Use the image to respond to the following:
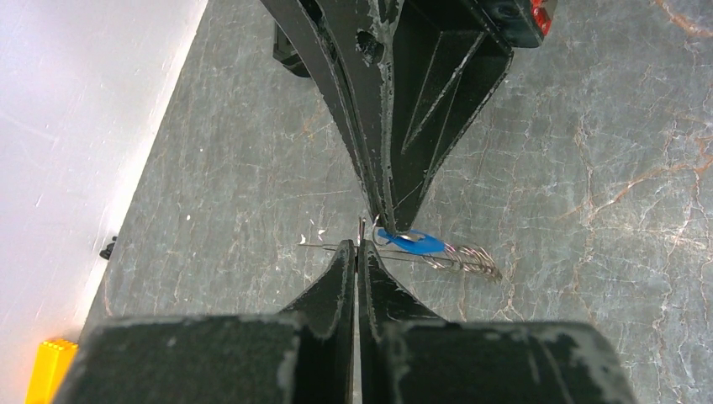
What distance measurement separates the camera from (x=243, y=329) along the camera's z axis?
0.03m

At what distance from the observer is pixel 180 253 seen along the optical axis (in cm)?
49.6

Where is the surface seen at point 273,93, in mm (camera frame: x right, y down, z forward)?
(-115, -143, 471)

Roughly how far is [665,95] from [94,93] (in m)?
0.67

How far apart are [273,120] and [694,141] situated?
0.41 metres

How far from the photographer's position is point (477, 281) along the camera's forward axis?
309 mm

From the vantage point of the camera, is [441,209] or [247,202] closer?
[441,209]

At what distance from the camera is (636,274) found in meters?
0.26

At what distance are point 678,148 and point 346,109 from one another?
0.28 metres

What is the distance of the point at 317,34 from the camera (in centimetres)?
10.0

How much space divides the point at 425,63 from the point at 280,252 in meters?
0.33

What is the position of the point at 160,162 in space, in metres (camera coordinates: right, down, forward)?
(-0.312, -0.064, 0.559)

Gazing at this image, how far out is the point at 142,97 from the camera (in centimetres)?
57.7

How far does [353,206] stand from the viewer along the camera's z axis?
1.250 feet

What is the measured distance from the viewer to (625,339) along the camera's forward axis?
25.5cm

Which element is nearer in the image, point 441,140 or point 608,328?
point 441,140

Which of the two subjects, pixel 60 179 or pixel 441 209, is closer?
pixel 441 209

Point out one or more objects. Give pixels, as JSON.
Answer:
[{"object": "blue key", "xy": [412, 242]}]
